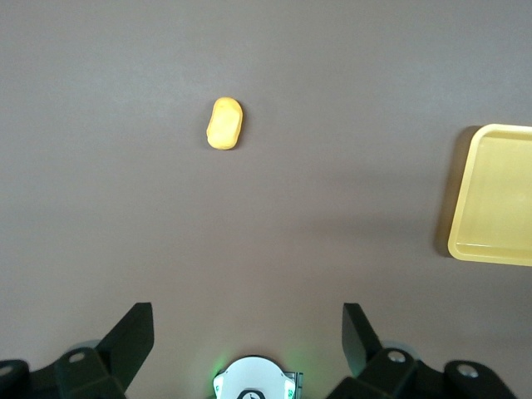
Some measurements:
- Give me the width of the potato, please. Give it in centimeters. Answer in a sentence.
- To fit around the potato, the fingers should spread 5.6 centimeters.
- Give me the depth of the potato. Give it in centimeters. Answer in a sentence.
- The potato has a depth from the camera of 56.6 centimeters.
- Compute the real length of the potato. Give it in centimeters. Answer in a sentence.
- End to end, the potato spans about 9.2 centimeters.
